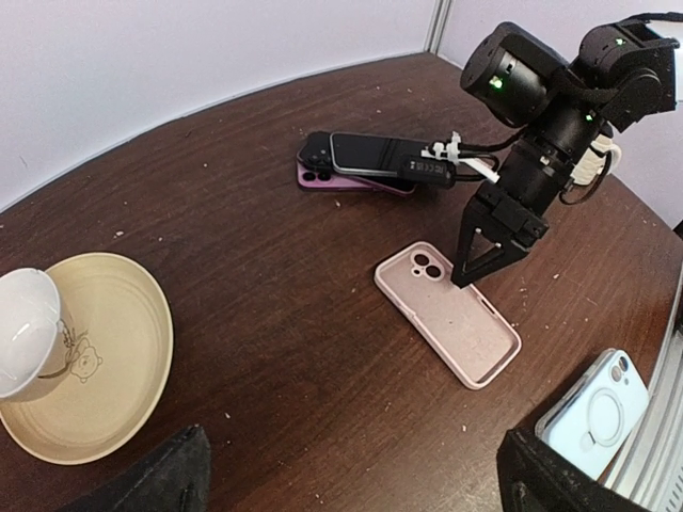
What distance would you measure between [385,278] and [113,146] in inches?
17.22

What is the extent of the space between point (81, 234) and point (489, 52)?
44.6 centimetres

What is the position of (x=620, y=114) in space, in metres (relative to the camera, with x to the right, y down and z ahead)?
(0.200, -0.112, 0.198)

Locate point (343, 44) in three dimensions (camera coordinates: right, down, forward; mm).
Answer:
(-15, -430, 605)

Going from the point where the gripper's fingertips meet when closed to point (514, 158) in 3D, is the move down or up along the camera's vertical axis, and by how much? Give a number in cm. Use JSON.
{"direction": "up", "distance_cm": 14.4}

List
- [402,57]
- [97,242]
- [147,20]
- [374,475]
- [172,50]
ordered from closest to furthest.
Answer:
[374,475]
[97,242]
[147,20]
[172,50]
[402,57]

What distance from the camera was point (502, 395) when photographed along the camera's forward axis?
29.3 centimetres

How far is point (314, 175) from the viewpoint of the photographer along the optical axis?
16.14 inches

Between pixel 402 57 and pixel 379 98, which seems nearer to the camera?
pixel 379 98

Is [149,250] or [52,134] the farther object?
[52,134]

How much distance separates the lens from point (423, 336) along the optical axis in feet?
1.047

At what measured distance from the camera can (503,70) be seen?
21.5 cm

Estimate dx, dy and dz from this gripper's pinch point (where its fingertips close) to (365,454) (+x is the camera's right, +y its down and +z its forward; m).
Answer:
(0.010, 0.094, 0.161)

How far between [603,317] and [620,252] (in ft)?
0.470

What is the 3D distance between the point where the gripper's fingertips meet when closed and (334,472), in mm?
183

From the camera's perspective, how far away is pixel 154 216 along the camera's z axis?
36.1cm

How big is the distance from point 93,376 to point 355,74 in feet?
2.048

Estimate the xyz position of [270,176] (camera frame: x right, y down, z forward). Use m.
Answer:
(-0.097, -0.108, 0.415)

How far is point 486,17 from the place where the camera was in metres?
0.633

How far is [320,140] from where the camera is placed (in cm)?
42.9

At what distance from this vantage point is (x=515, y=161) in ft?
0.887

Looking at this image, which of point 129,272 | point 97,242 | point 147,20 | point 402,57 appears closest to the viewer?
point 129,272

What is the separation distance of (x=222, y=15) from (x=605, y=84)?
0.502 m

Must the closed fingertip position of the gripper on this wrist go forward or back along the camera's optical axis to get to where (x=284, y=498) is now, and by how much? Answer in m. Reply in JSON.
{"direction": "forward", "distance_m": 0.133}

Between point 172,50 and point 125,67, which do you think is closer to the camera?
point 125,67

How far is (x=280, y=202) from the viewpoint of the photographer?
1.289ft

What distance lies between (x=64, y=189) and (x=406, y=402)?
0.489 meters
